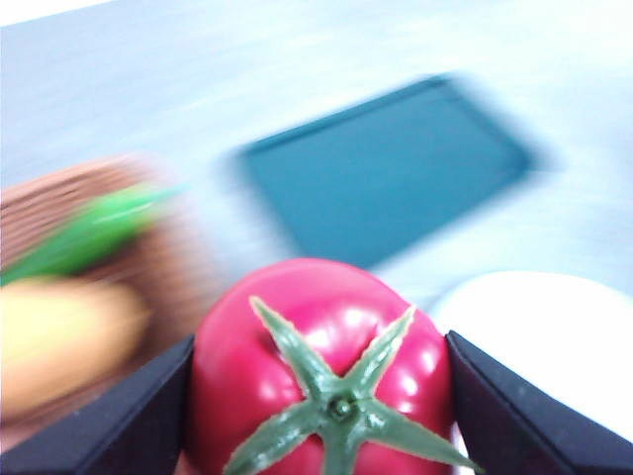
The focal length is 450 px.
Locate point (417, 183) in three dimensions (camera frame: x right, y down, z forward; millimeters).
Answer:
(84, -49, 402)

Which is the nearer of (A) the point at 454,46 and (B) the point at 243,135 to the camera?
(B) the point at 243,135

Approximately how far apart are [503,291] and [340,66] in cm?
29.3

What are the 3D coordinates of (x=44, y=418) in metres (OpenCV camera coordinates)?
(-0.161, 0.104, 0.259)

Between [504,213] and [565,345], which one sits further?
[504,213]

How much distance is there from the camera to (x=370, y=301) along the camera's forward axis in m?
0.116

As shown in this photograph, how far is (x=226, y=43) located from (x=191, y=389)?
1.506ft

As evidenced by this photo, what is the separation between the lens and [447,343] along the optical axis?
0.378ft

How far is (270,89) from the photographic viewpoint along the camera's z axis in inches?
17.88

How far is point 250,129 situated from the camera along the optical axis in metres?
0.420

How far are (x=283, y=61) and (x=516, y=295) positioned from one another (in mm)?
330

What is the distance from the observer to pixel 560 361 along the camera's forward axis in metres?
0.323

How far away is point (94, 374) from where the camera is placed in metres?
0.251

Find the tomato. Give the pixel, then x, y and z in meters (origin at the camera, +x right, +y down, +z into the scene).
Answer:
(321, 371), at (0.000, 0.029, 0.098)

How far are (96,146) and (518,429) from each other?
0.401 metres

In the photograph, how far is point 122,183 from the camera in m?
0.290

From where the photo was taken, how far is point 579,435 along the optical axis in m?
0.074
